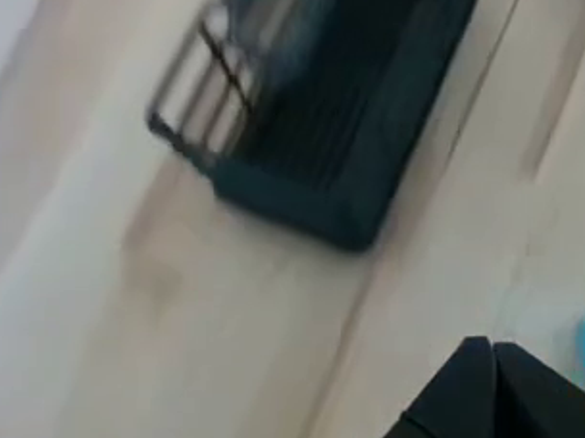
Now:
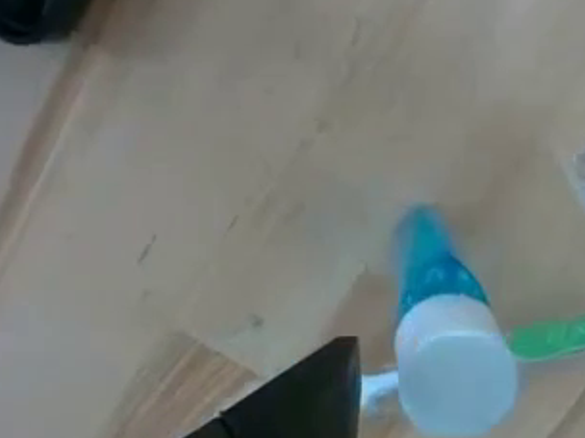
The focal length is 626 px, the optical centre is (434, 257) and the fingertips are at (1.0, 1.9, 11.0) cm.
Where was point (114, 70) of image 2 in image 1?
[393, 274]
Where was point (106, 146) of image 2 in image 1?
[397, 313]
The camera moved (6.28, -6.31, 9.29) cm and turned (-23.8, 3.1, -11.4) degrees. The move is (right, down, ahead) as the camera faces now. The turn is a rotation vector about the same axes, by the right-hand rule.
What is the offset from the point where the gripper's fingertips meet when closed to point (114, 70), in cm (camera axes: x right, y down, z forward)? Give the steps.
Match in image 1: (393, 274)
Lens distortion: small
Corrected for the turn = (393, 274) rotated by (23.8, -3.1, 11.4) degrees = (379, -11)
Shift in x = 379 - 114 = 265 px
Pixels from centre = 379 - 434 = -55 px
Depth = (focal length × move right - pixels from centre × move ahead) / shift = (626 × 6.28 - (-55) × 9.29) / 265 = (3931.28 - (-510.95)) / 265 = 4442.23 / 265 = 16.8 cm
Right of the camera = (x - centre x) × depth / focal length = (114 - 434) × 16.8 / 626 = -8.6 cm
Down from the camera = (y - centre y) × depth / focal length = (70 - 257) × 16.8 / 626 = -5.0 cm
Offset = (right, down, depth) - fingertips = (-8.6, -5.0, 16.8) - (1.0, 1.9, 11.0) = (-9.6, -6.9, 5.8) cm
Is that point where the fingertips would close? no
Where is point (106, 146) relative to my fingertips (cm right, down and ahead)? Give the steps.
Match in image 1: (397, 313)
Lens distortion: small
Corrected for the turn = (397, 313) rotated by (23.8, -3.1, 11.4) degrees = (376, 34)
Shift in x = 376 - 106 = 270 px
Pixels from centre = 376 - 434 = -58 px
Depth = (focal length × move right - pixels from centre × move ahead) / shift = (626 × 6.28 - (-58) × 9.29) / 270 = (3931.28 - (-538.82)) / 270 = 4470.1 / 270 = 16.6 cm
Right of the camera = (x - centre x) × depth / focal length = (106 - 434) × 16.6 / 626 = -8.7 cm
Down from the camera = (y - centre y) × depth / focal length = (146 - 257) × 16.6 / 626 = -2.9 cm
Offset = (right, down, depth) - fingertips = (-8.7, -2.9, 16.6) - (1.0, 1.9, 11.0) = (-9.7, -4.8, 5.6) cm
Is that point where the fingertips would close? no
